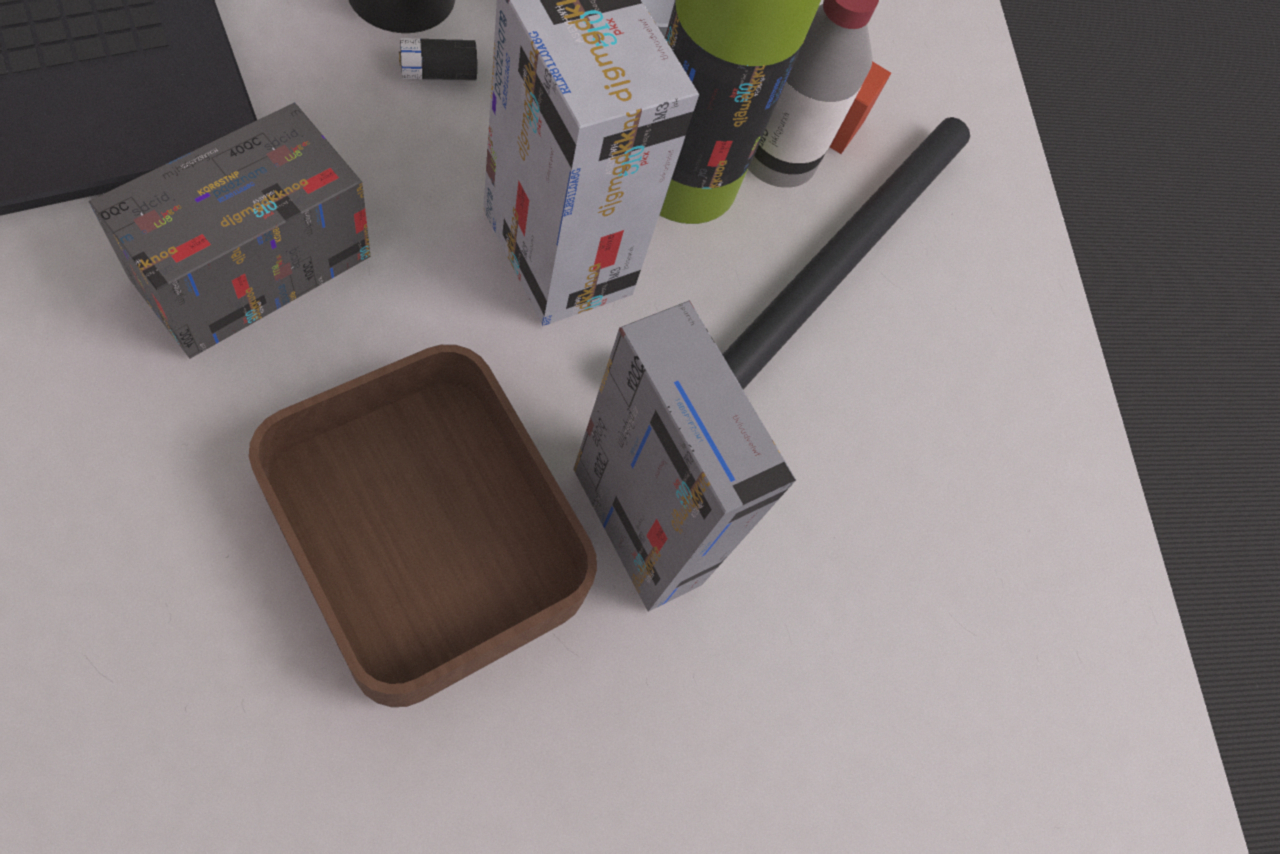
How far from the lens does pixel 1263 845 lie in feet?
4.883

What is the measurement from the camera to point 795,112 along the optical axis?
2.144 feet

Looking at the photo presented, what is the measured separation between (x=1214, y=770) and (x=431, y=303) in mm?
545

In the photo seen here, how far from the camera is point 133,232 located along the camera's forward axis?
53.3 centimetres

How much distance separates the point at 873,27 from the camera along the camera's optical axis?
0.799 meters

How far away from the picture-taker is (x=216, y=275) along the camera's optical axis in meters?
0.547

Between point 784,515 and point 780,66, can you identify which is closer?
point 780,66

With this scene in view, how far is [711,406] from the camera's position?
442 millimetres

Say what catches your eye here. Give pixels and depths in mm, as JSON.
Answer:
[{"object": "bottle", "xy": [816, 93], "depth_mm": 635}]

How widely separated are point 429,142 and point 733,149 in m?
0.206

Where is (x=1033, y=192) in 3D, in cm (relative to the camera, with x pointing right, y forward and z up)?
(29.2, 76.0, 17.4)

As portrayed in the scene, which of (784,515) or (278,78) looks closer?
(784,515)

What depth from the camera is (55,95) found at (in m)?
0.633

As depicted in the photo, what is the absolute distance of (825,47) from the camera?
24.19 inches

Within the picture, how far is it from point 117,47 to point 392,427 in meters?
0.313

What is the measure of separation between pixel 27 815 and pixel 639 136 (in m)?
0.438

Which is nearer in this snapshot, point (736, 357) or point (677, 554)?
point (677, 554)

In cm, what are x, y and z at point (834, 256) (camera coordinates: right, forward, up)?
(12.8, 67.2, 11.2)
